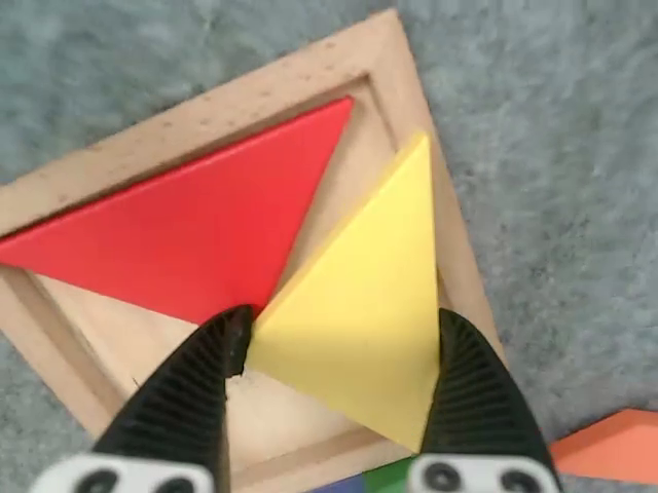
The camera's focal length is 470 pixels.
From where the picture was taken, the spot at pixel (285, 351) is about 11.8 centimetres away.
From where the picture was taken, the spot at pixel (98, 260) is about 12.0 centimetres away.
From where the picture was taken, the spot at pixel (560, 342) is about 15.6 centimetres away.
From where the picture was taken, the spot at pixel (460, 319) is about 11.7 centimetres away.
